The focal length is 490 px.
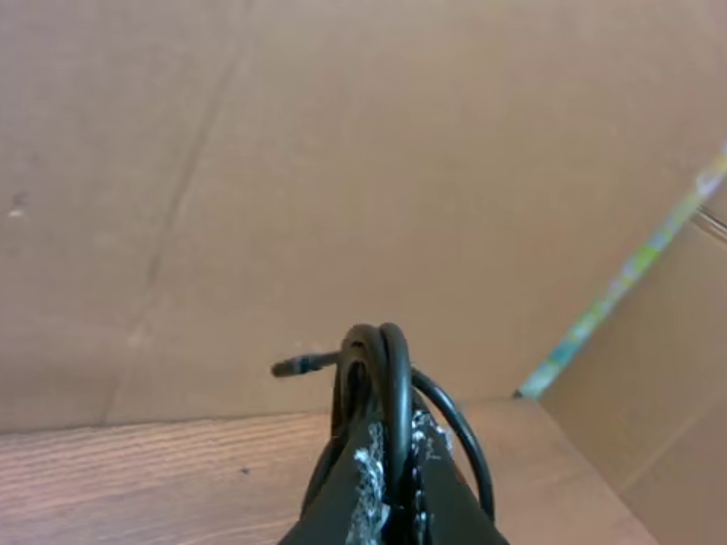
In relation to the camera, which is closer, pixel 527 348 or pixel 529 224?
pixel 529 224

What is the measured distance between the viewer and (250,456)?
548 millimetres

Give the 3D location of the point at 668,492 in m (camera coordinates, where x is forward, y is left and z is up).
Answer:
(0.727, -0.479, -0.347)

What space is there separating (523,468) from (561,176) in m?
0.452

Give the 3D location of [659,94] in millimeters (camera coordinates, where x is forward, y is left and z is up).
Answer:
(552, -351, 212)

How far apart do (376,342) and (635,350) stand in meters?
0.839

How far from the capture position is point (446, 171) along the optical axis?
493 millimetres

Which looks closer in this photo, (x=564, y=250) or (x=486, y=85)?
(x=486, y=85)

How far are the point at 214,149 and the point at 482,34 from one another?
24.4 centimetres

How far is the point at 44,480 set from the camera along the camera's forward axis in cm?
43.9

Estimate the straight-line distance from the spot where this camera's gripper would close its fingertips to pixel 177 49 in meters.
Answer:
0.331

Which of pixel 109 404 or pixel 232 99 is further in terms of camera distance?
pixel 109 404

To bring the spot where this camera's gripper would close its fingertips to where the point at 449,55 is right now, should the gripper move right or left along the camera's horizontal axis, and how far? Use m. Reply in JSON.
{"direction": "right", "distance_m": 0.066}

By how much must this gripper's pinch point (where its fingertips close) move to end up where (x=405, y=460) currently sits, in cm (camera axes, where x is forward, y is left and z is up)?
(-1.6, 0.1, 0.3)

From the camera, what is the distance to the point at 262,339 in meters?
0.531

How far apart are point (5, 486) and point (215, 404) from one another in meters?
0.188

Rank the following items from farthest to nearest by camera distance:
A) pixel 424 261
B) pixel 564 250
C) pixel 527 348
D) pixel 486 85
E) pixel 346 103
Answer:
pixel 527 348 > pixel 564 250 > pixel 424 261 > pixel 486 85 > pixel 346 103

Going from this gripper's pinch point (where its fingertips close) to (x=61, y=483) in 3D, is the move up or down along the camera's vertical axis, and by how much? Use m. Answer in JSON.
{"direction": "down", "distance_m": 0.147}

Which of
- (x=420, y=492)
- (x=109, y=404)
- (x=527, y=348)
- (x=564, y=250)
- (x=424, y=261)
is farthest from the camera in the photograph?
(x=527, y=348)

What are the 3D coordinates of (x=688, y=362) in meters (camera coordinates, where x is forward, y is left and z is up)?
(0.729, -0.512, -0.142)

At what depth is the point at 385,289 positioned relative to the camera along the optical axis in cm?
56.6

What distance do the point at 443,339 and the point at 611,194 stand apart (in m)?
0.304

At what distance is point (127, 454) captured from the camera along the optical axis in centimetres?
48.9

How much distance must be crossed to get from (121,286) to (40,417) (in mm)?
155

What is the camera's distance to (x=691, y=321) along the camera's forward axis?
0.732m

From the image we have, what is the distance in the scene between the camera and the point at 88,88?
13.07 inches

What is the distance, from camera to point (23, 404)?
45.3cm
